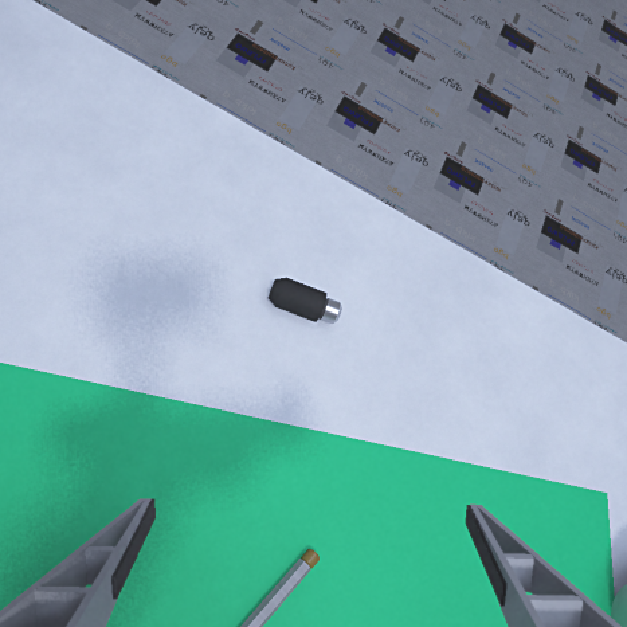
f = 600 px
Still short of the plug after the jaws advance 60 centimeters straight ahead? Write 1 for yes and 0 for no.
0
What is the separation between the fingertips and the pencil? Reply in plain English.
Estimated at 22.7 centimeters.
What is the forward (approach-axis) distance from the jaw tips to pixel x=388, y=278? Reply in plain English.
About 32.6 centimeters along the axis.
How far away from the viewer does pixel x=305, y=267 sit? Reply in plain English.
Close to 45.0 centimeters.
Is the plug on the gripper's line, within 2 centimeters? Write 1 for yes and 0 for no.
1
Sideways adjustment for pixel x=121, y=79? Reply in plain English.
Roughly 14.9 centimeters left.
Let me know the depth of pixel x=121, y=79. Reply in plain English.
About 46.4 centimeters.
